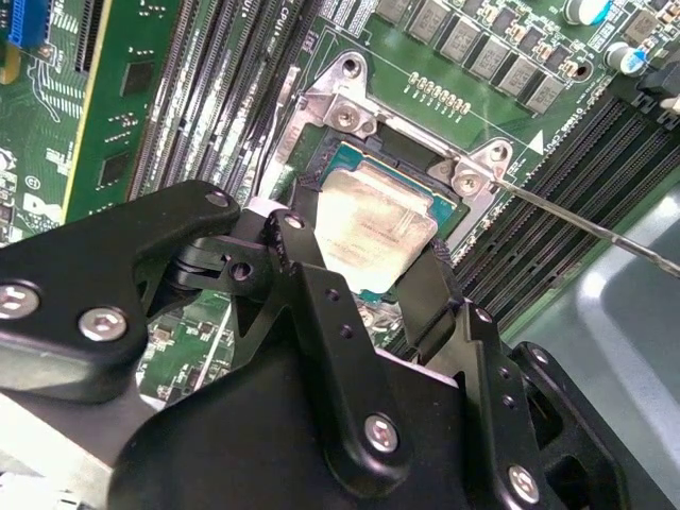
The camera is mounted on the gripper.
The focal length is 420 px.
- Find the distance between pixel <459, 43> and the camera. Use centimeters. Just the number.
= 11.6
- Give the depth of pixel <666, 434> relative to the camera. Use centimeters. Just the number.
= 12.1
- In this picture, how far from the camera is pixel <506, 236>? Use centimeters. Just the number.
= 15.6
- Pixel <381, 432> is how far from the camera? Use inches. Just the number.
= 2.4
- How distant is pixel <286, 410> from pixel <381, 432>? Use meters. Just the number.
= 0.015
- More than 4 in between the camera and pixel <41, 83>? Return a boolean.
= true
